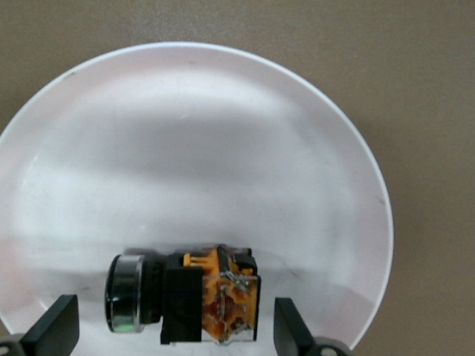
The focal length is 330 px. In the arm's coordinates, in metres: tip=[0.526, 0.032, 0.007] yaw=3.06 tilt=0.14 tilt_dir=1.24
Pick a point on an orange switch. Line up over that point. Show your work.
Orange switch: pixel (213, 308)
Spot straight below the gripper: (179, 305)
Offset right in the image ~ 0.017 m
Offset up in the image ~ 0.010 m
Image right, in the arm's axes = (cos(yaw), sin(yaw)) = (cos(3.06), sin(3.06)) = (-0.997, 0.082)
Image up, in the arm's axes = (-sin(yaw), cos(yaw)) = (-0.082, -0.997)
Move = offset right * image right + offset up * image up = 0.017 * (-0.997, 0.082) + 0.010 * (-0.082, -0.997) = (-0.018, -0.009) m
Goal = tip + move = (0.526, 0.032) + (-0.018, -0.009) = (0.508, 0.023) m
Distance to move = sqrt((-0.018)**2 + (-0.009)**2) = 0.02012 m
Lined up before the move (within 0.02 m)? 0.02012 >= 0.02, so no
